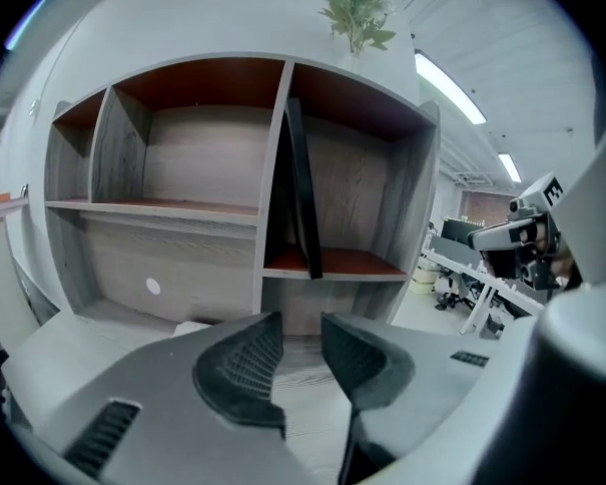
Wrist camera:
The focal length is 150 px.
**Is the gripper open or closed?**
It's open

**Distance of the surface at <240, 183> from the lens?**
approximately 0.278 metres

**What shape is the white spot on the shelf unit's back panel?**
It is round.

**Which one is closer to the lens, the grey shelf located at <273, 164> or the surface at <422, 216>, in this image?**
the grey shelf located at <273, 164>

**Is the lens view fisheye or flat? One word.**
Fisheye

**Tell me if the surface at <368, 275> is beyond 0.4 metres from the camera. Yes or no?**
no

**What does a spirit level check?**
Whether a surface is level or plumb

